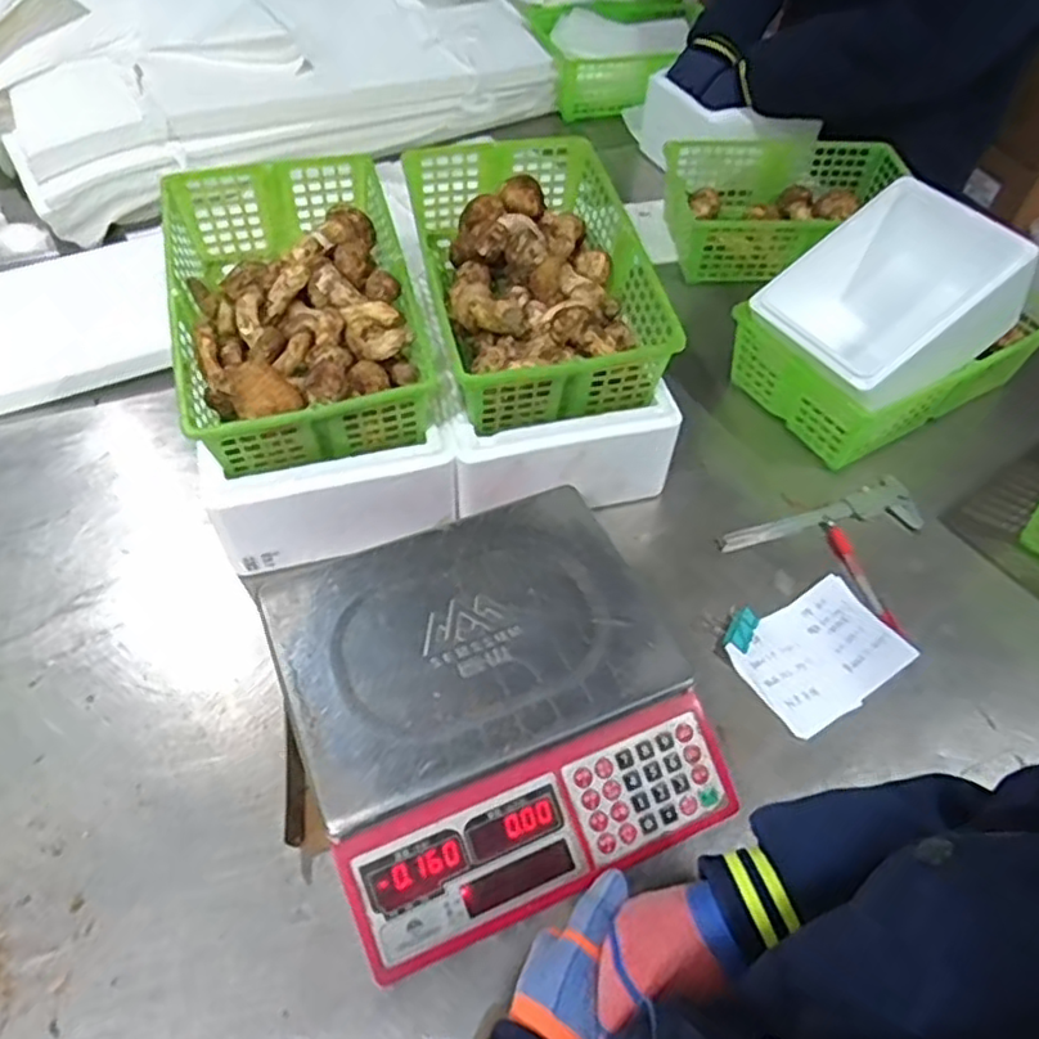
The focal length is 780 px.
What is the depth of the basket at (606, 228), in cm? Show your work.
Edges: (513, 139), (584, 417)
True size ≈ 29.8 cm
Apparent size = √((584 - 513)² + (417 - 139)²) = 287 px
Depth = focal length · true size / apparent size = 780 · 29.8 / 287 = 81.0 cm
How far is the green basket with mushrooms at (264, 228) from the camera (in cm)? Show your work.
Edges: (295, 160), (295, 467)
True size ≈ 30.2 cm
Apparent size = 467 - 160 = 307 px
Depth = focal length · true size / apparent size = 780 · 30.2 / 307 = 76.7 cm
